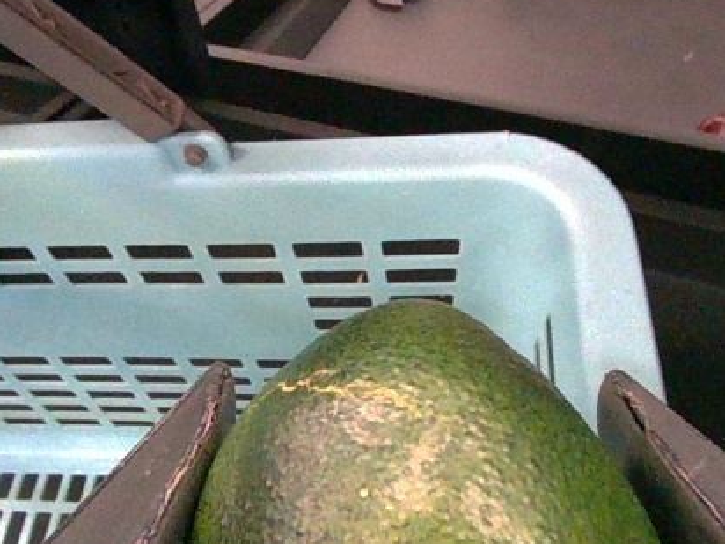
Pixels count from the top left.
Q1. For the spot at x=375, y=328 and the light teal slotted plastic basket at x=241, y=182, whose distance to the camera is larger?
A1. light teal slotted plastic basket at x=241, y=182

Q2. Need depth of the spot at x=117, y=514 from the camera. [meters] Number only.
A2. 0.069

Q3. What's the camera's distance to the spot at x=20, y=349? [meters] Number only.
A3. 0.308

